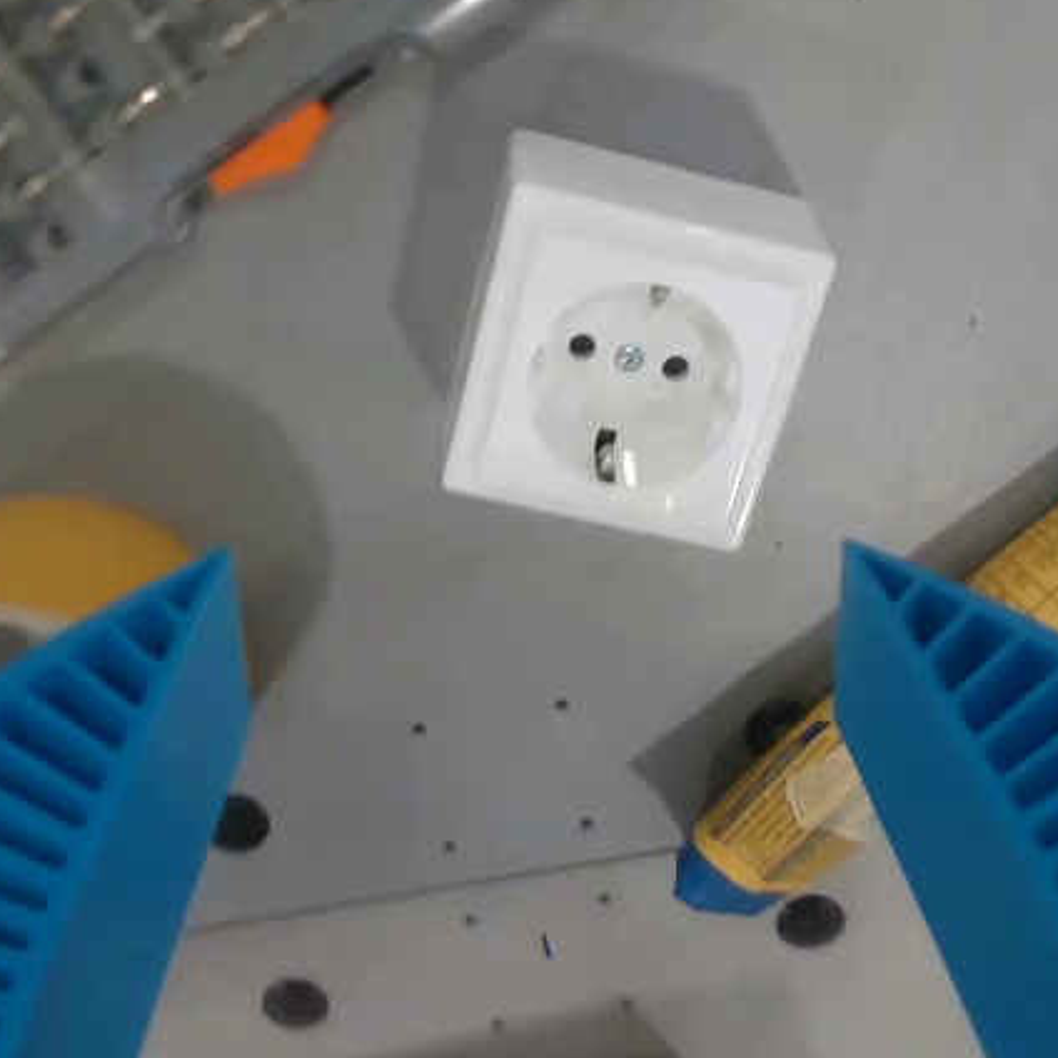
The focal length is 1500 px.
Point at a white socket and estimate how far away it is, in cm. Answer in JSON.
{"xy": [645, 305], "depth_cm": 28.8}
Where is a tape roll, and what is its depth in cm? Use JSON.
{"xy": [31, 562], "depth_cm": 31.4}
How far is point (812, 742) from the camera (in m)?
0.35
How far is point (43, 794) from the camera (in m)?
0.11
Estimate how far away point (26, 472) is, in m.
0.34
